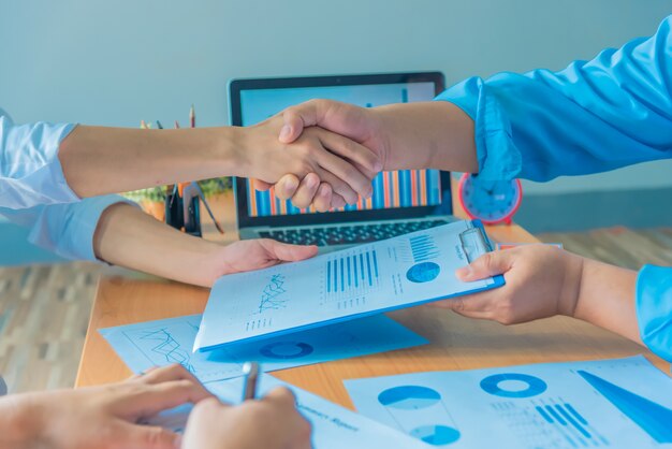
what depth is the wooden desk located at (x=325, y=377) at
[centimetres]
Looking through the camera, the wooden desk located at (x=325, y=377) is about 123.5 cm away.
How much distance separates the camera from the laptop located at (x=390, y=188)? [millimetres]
Relative to the camera, the laptop located at (x=390, y=188) sits at a depth of 1792 mm.
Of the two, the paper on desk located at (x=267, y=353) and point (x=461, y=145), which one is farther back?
Between the paper on desk located at (x=267, y=353) and point (x=461, y=145), the greater distance from the camera belongs to point (x=461, y=145).
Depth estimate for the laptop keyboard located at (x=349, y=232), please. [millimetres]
From where the picture was taken, the laptop keyboard located at (x=349, y=232) is about 1727 mm away.
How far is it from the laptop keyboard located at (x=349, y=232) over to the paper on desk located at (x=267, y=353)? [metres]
The actual distance between the laptop keyboard located at (x=349, y=232) and the paper on desk located at (x=267, y=353) is close to 0.466 m.
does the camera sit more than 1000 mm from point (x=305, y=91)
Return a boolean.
true
